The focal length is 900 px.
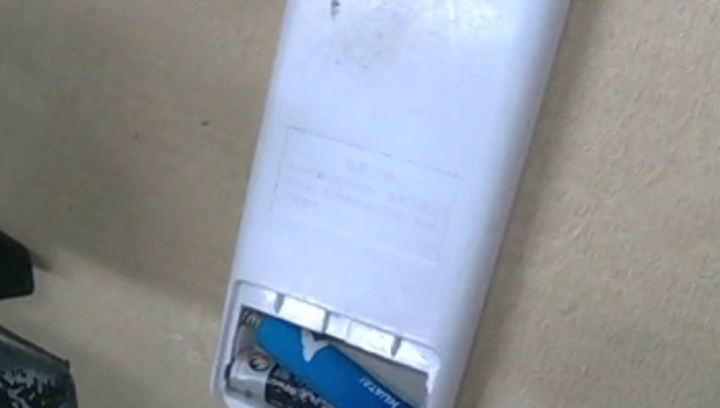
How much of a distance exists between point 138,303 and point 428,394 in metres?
0.09

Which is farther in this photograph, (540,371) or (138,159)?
(138,159)

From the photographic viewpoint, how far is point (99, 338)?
23.0cm

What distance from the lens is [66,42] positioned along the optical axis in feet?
0.75

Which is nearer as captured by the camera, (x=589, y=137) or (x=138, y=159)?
(x=589, y=137)

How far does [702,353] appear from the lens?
0.17 meters

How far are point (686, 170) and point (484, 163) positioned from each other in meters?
0.04

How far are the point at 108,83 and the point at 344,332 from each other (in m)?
0.09

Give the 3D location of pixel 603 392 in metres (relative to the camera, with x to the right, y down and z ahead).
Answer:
(0.050, 0.039, 0.180)

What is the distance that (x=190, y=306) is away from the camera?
0.717 ft

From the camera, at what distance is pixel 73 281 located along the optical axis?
0.762 ft

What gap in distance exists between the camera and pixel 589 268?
18.0 centimetres

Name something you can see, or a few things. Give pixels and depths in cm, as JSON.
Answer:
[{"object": "blue battery", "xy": [338, 380], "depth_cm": 18.4}, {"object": "remote control", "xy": [410, 77], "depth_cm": 17.4}]

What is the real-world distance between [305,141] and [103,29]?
0.232 feet

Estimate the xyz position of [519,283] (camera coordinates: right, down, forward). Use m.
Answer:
(0.033, 0.017, 0.186)

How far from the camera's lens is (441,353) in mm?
175

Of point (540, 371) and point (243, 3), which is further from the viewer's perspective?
point (243, 3)

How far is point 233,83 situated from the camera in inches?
8.27
